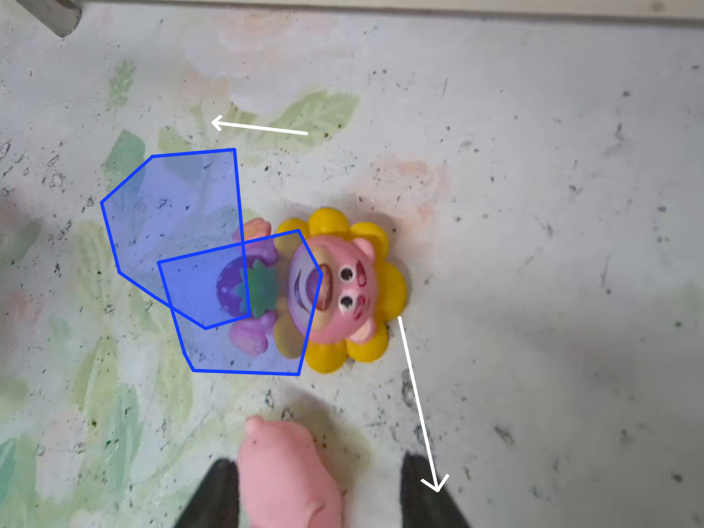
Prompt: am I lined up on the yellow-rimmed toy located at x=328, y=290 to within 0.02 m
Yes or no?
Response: yes

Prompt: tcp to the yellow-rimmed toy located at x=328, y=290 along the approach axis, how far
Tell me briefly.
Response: 0.070 m ahead.

